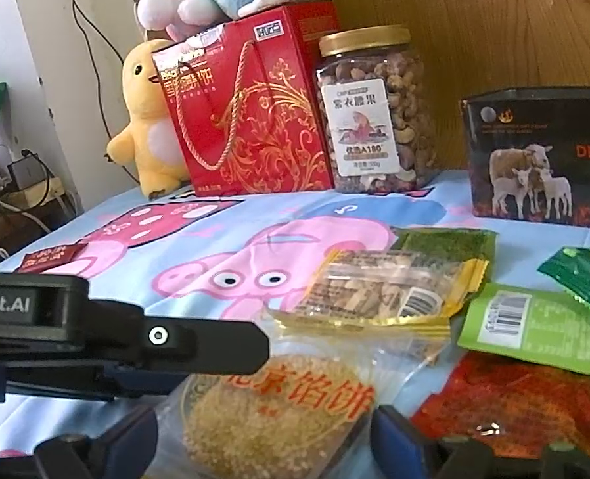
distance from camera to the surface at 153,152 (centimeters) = 66
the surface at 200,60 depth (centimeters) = 54
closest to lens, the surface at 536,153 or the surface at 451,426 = surface at 451,426
